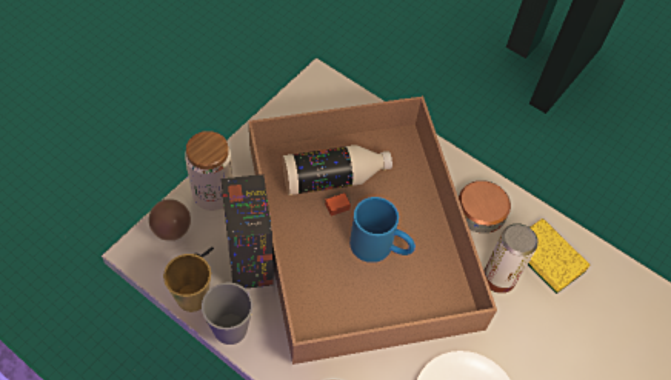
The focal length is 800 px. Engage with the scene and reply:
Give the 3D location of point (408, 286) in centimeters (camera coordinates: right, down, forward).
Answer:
(11.4, 15.2, 125.9)

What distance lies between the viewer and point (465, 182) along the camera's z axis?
1.375 meters

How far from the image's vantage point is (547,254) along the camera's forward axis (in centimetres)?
128.1

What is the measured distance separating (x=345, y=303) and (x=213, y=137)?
1.074ft

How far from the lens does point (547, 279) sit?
1.269m

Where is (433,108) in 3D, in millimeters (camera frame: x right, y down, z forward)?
(315, -263, 2616)

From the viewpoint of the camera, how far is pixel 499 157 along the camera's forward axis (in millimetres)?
2526

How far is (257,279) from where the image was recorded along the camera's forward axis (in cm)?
122.2

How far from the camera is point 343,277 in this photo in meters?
1.261

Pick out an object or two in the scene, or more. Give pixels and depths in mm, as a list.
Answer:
- box (248, 230): 1108 mm
- jar (208, 168): 1209 mm
- cup (188, 280): 1230 mm
- ball (170, 220): 1230 mm

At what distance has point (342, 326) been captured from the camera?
1216 mm

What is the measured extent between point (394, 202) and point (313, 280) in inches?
7.88

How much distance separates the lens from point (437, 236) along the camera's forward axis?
1.311 m
